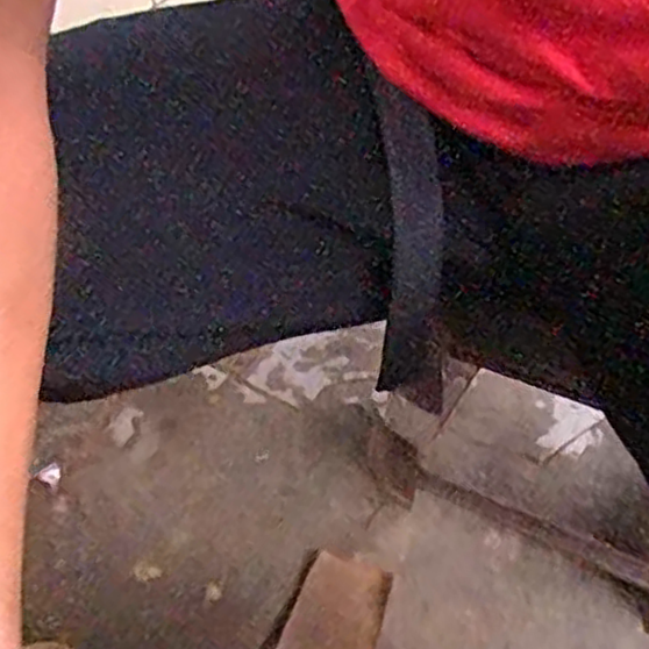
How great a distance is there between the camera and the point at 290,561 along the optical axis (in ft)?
2.264

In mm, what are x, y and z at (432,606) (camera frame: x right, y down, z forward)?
(89, 233, 657)

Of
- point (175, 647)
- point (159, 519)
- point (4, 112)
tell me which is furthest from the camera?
point (159, 519)

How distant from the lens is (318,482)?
736 mm

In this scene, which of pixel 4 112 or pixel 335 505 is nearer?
pixel 4 112

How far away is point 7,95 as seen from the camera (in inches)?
10.91

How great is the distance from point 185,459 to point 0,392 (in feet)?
1.635

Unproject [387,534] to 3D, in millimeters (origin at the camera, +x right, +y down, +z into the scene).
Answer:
(55, 182, 695)

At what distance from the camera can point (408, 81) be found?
0.369 metres

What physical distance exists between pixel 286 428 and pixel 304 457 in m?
0.036

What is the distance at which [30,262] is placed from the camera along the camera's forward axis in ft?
0.922

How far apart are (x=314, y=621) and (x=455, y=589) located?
0.121 m

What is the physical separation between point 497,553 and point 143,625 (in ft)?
0.992

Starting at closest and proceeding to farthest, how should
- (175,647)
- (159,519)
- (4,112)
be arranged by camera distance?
(4,112), (175,647), (159,519)

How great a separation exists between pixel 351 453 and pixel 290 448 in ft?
0.193

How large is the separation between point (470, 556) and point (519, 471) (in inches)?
3.76

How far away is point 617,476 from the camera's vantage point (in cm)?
71.6

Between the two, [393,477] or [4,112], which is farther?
[393,477]

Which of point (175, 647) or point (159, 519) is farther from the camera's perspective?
point (159, 519)

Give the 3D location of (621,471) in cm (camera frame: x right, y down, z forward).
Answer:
(26.6, 13.2, 71.8)

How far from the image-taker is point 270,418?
0.780m

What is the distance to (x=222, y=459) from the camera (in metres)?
0.756

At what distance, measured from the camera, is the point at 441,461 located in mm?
741
